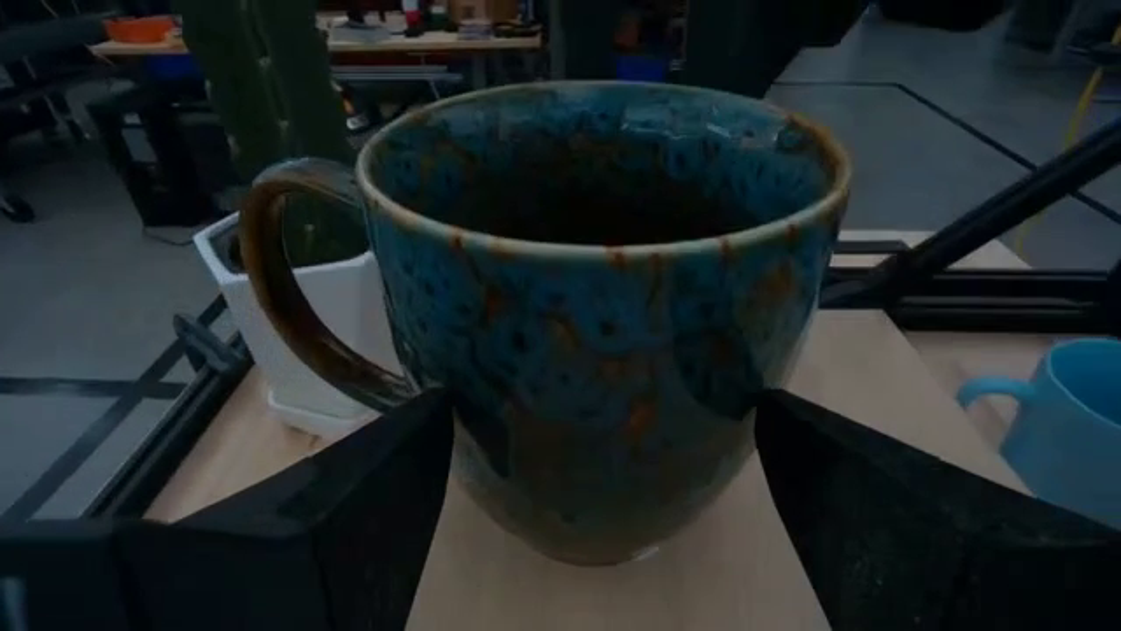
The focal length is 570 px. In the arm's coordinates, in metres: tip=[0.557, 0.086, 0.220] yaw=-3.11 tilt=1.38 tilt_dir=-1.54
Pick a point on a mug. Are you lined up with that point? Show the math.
Mug: pixel (605, 316)
Spot straight below the gripper: (614, 521)
Error right in the picture ~ -0.003 m
Error up in the picture ~ -0.012 m (measured parallel to the ground, though from here the point appears above the landing spot)
Picture right, in the arm's axes = (cos(yaw), sin(yaw)) = (cos(-3.11), sin(-3.11)) = (-1.000, -0.032)
Picture up, in the arm's axes = (-sin(yaw), cos(yaw)) = (0.032, -1.000)
Move = error right * picture right + error up * picture up = -0.003 * (-1.000, -0.032) + (-0.012) * (0.032, -1.000) = (0.003, 0.012) m
Goal = tip + move = (0.557, 0.086) + (0.003, 0.012) = (0.560, 0.098) m
Length of the move = sqrt(0.003**2 + 0.012**2) = 0.012 m
Lined up (within 0.02 m)? 0.012 < 0.02, so yes
